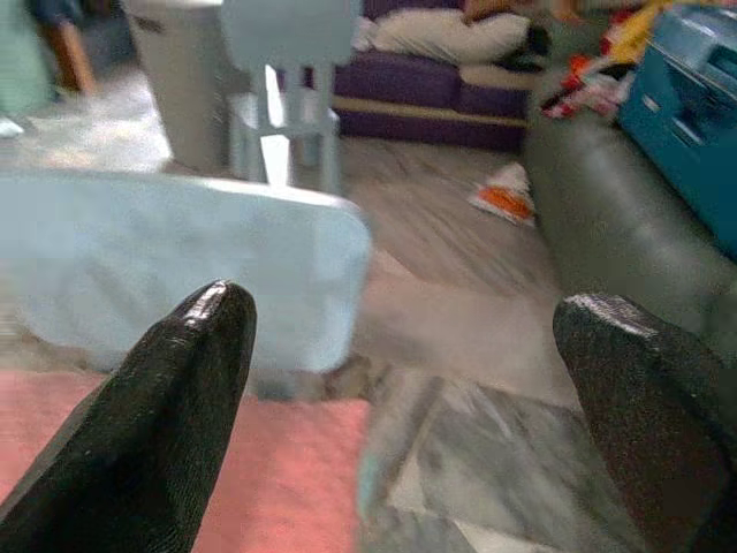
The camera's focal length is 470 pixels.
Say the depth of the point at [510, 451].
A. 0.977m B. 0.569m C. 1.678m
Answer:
A
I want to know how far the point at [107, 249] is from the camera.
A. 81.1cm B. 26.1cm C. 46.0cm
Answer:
C
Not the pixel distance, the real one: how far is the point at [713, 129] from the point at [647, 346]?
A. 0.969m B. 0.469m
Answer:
A
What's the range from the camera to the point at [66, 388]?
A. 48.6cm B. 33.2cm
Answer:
A
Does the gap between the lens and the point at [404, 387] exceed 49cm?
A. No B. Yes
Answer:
B
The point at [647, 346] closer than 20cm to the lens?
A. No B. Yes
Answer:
B
